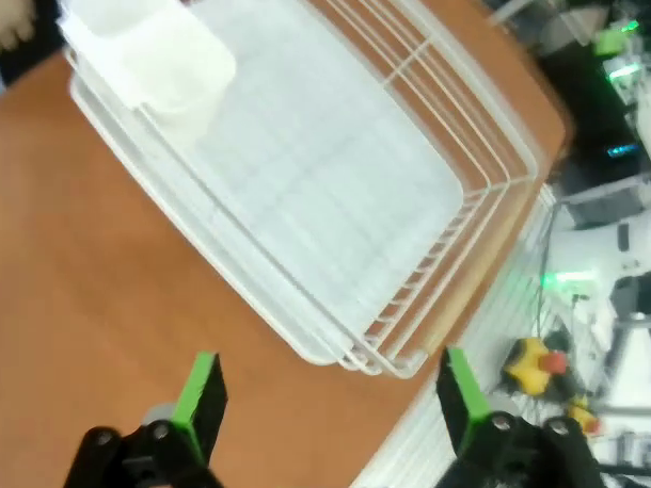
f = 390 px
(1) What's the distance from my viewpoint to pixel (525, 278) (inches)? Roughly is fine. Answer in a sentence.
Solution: The distance between the lens and pixel (525, 278) is 27 inches.
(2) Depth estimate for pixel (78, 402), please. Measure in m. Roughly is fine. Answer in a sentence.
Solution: The range from the camera to pixel (78, 402) is 0.29 meters.
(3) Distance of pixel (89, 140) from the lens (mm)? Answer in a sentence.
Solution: In camera coordinates, pixel (89, 140) has a depth of 335 millimeters.
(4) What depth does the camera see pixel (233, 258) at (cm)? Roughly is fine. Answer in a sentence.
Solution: The estimated depth of pixel (233, 258) from the camera is 37 centimeters.
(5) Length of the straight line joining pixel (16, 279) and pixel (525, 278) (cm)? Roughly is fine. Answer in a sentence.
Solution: The estimated distance from pixel (525, 278) to pixel (16, 279) is 80 centimeters.
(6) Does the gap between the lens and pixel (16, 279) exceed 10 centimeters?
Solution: Yes.
